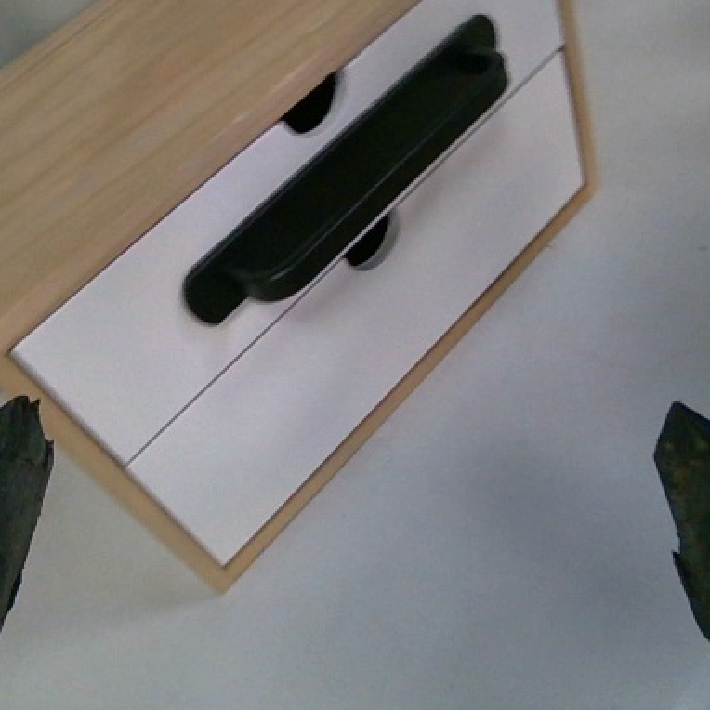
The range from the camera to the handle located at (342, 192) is 30.7 cm.
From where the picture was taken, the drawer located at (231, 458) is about 35.5 cm away.
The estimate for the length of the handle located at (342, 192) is 17.9 cm.
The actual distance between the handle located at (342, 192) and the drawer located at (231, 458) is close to 13.9 cm.
